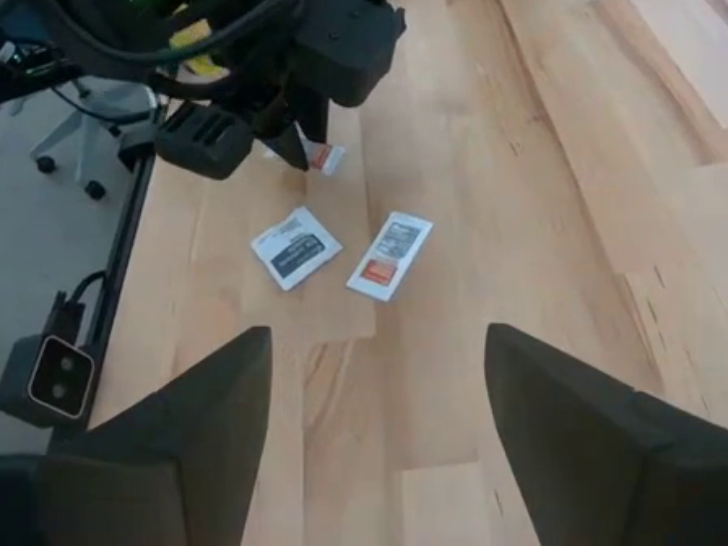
With respect to the fingers, the white packet at column 397, row 244 is located on the right.
The white packet at column 397, row 244 lies at roughly 35.0 cm from the camera.
